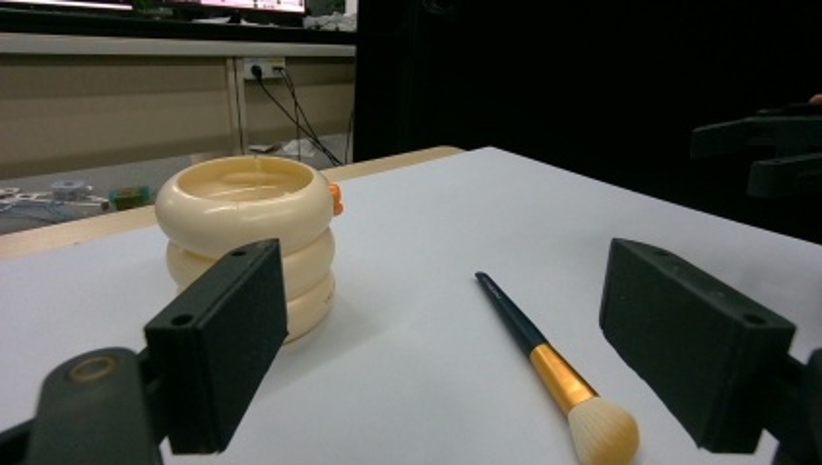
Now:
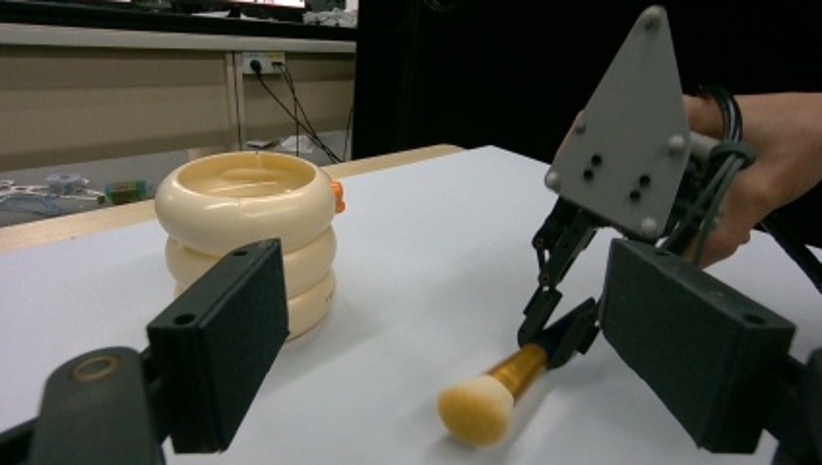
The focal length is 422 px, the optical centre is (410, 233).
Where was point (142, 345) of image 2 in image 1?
[140, 346]
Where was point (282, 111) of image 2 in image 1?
[283, 115]
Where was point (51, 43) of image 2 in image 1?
[54, 52]
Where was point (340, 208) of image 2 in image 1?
[338, 210]
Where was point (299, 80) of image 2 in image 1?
[300, 84]
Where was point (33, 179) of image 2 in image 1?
[38, 186]
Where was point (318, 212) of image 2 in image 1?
[316, 214]
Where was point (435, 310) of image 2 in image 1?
[434, 311]
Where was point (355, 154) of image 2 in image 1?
[357, 156]
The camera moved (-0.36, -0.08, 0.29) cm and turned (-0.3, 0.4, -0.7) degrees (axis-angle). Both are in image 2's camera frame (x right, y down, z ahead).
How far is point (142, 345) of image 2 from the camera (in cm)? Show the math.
In image 1: (140, 346)
Lens distortion: small
Corrected for the turn = (140, 346) rotated by (0.3, -0.4, 0.7) degrees = (135, 341)
Parallax in x = 135 - 142 = -7 px, too small to triangulate
Depth: about 25.3 cm
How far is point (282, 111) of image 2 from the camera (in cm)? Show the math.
In image 1: (283, 115)
Lens distortion: small
Corrected for the turn = (283, 115) rotated by (0.3, -0.4, 0.7) degrees = (281, 111)
Parallax in x = 281 - 282 = -1 px, too small to triangulate
Depth: about 179.0 cm
